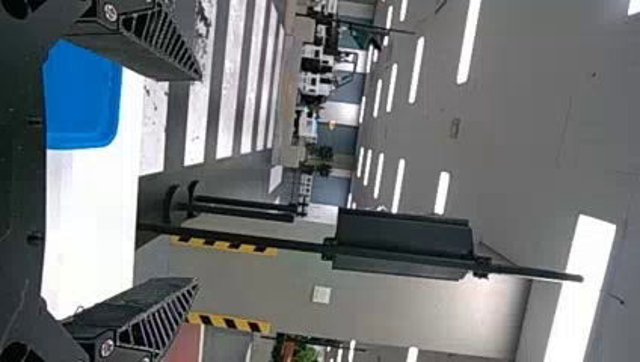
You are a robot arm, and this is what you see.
[request] From the camera, how far is the bin @ (83, 98), in metres? Leave out the unit.
[reply] 0.32
[request] Which of the two, pixel (329, 70) or pixel (565, 276), is further from the camera?
[reply] pixel (329, 70)
[request] Pixel (624, 236) nearer to the lens than pixel (415, 29)?
[reply] yes
[request] At what distance from the camera does pixel (283, 38) appear, in metres? Leave out the unit.
[reply] 5.98
[request] For this image, determine the depth of pixel (284, 299). (in metres) Leave out the unit.
[reply] 2.36
